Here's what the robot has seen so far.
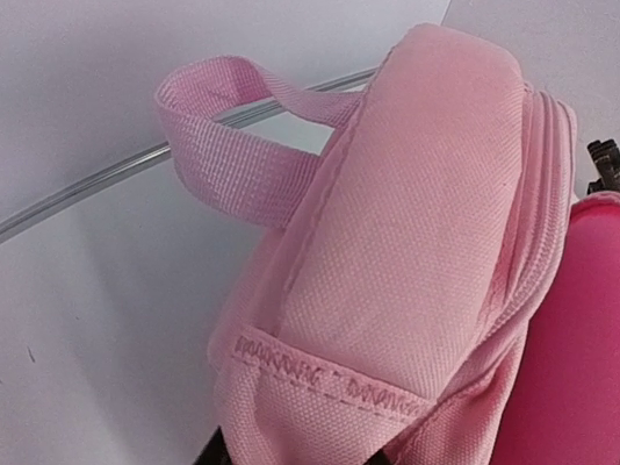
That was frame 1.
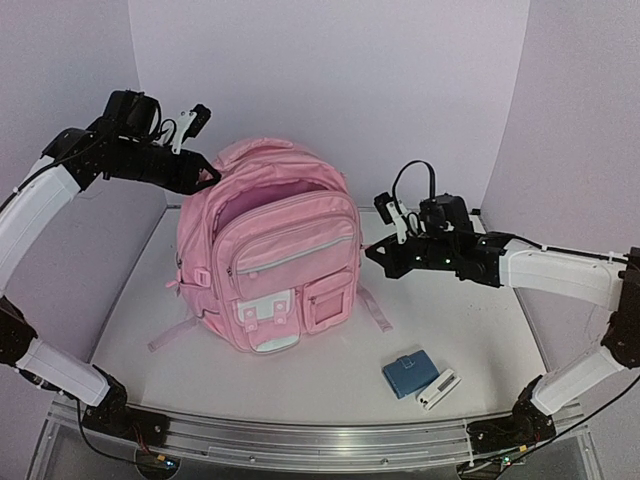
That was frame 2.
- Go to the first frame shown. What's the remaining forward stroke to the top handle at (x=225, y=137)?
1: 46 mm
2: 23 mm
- 1
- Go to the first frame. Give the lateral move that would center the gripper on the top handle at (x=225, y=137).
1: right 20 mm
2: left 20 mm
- 2
